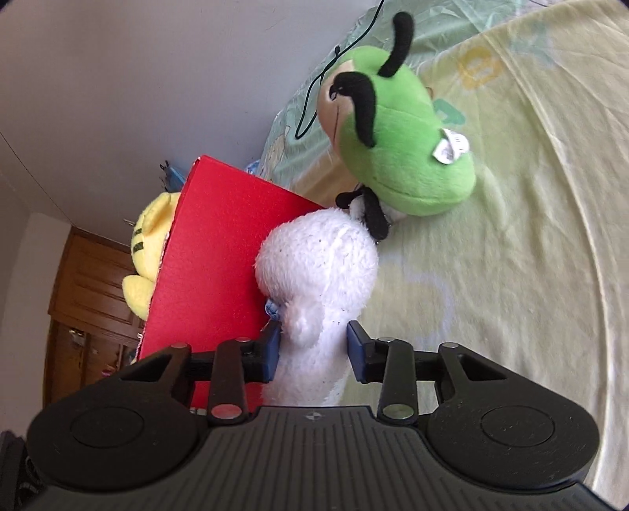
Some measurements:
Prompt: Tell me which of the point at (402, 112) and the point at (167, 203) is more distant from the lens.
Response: the point at (167, 203)

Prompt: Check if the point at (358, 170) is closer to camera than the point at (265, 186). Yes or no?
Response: yes

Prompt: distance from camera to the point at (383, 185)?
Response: approx. 134 mm

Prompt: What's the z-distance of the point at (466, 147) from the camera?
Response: approx. 114 mm

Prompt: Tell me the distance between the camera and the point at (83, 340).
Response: approx. 2008 mm

